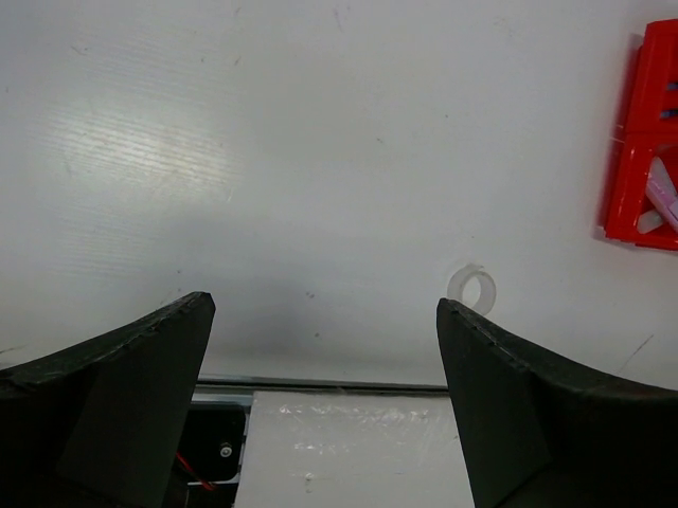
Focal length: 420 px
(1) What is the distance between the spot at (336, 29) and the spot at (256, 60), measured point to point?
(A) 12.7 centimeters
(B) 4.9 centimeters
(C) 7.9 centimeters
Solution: C
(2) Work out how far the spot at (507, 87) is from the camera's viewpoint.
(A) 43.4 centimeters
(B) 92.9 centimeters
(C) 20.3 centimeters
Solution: A
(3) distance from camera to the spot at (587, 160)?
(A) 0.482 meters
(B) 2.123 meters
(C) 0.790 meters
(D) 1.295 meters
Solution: A
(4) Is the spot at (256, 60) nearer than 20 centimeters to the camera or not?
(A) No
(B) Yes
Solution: A
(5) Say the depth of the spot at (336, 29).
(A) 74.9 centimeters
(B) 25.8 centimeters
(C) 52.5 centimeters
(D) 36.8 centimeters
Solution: D
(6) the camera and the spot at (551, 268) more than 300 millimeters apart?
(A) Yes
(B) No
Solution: A
